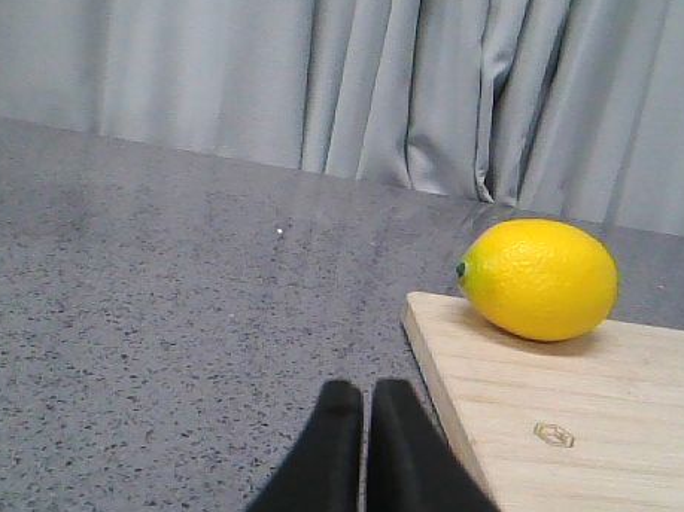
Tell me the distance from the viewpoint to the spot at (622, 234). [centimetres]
roughly 75.7 cm

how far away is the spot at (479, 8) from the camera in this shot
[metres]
roughly 0.677 m

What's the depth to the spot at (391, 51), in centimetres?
roughly 69.2 cm

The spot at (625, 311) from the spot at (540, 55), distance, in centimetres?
roughly 29.1 cm

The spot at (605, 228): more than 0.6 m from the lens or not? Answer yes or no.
yes

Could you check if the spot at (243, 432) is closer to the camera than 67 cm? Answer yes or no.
yes

